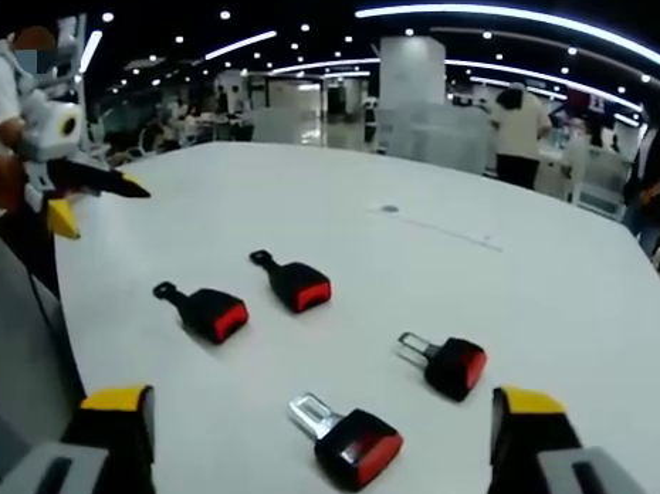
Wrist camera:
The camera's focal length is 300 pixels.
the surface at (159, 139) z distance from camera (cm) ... 441.3
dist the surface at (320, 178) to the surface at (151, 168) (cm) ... 85.4
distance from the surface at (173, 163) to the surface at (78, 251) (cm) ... 88.3
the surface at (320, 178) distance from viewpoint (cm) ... 87.5
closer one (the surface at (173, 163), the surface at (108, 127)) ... surface at (173, 163)
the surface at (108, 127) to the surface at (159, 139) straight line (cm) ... 123.6
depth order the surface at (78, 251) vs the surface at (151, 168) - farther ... surface at (151, 168)
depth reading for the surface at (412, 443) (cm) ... 18.8
